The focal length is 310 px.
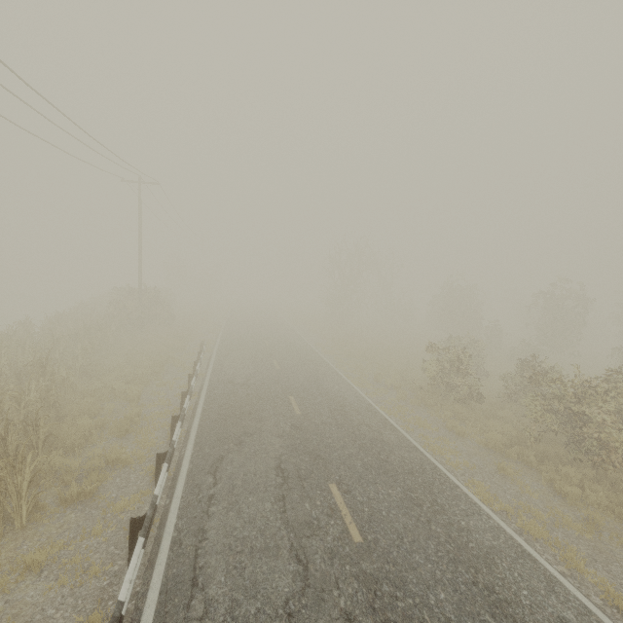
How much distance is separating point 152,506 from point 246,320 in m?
29.6

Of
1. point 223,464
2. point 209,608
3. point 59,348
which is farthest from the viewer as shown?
point 59,348

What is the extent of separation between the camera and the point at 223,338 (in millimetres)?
24750

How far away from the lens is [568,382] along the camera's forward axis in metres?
10.4

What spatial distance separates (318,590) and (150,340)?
66.5 feet

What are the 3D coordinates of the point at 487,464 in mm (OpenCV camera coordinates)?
(5623, 4906, 9969)

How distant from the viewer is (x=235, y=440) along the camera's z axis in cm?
959

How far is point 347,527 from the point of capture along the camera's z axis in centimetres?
650

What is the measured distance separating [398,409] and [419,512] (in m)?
6.48

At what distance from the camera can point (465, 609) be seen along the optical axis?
5027 millimetres

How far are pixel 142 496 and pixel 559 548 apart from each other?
9364mm

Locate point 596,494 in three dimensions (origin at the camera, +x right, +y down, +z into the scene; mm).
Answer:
(7891, 5058, 8633)

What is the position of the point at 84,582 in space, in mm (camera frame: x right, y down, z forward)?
(-3777, 4505, 5176)

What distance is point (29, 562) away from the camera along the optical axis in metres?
5.20

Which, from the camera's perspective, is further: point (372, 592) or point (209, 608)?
point (372, 592)

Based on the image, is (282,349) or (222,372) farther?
(282,349)

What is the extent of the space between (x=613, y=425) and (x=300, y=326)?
28.3m

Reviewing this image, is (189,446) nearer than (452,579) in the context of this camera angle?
No

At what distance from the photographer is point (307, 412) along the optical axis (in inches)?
472

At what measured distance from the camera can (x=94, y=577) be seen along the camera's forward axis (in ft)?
17.3

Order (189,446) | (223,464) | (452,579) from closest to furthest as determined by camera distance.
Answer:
(452,579)
(223,464)
(189,446)

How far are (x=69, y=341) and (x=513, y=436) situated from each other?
74.5 feet

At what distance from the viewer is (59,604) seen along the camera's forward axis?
481 cm
